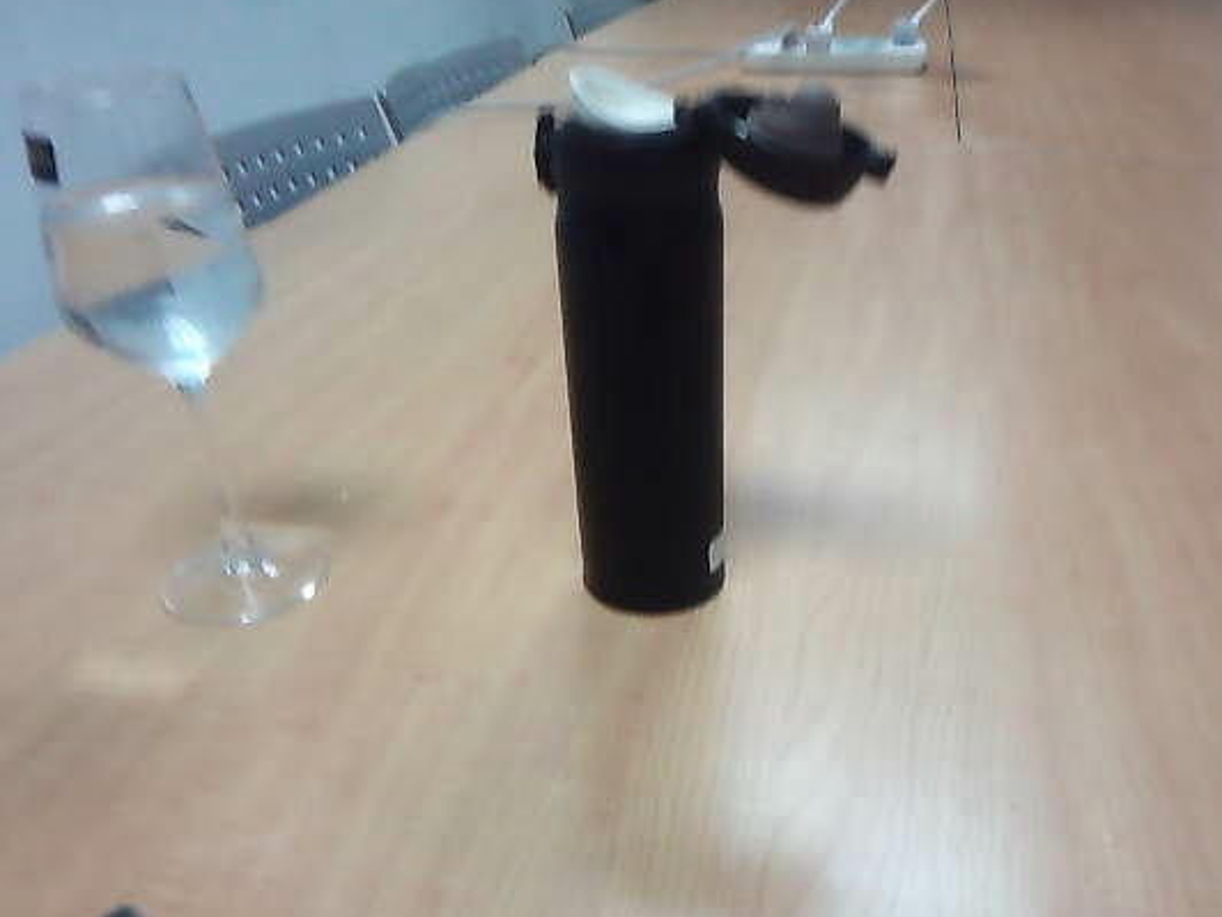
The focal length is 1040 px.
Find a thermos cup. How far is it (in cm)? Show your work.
Position in the image: (639, 380)
Edges: (669, 611), (720, 88)
Size in pixels = sqrt((720 - 669)^2 + (611 - 88)^2) = 525 px
True size ≈ 21.0 cm
Distance from the camera = focal length * true size / size in pixels = 1040 * 21.0 / 525 = 41.6 cm
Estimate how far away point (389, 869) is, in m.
0.346
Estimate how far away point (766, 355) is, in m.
0.707
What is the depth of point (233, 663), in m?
0.447
